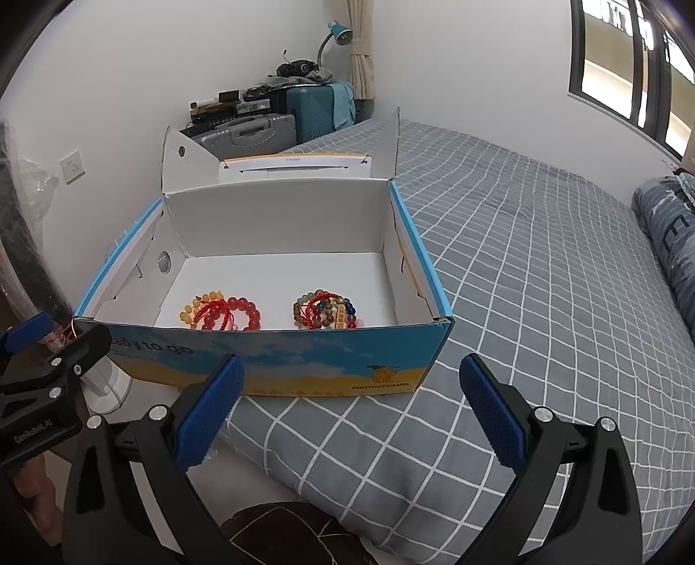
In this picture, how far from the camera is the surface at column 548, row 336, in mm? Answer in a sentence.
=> I'd say 295 mm.
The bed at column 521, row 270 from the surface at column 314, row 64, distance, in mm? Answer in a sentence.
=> It comes to 1239 mm.
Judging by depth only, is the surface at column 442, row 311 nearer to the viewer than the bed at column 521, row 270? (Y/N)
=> Y
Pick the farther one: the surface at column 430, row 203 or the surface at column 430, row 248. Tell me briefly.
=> Looks like the surface at column 430, row 203.
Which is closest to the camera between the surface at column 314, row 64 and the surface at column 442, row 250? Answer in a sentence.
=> The surface at column 442, row 250 is closest.
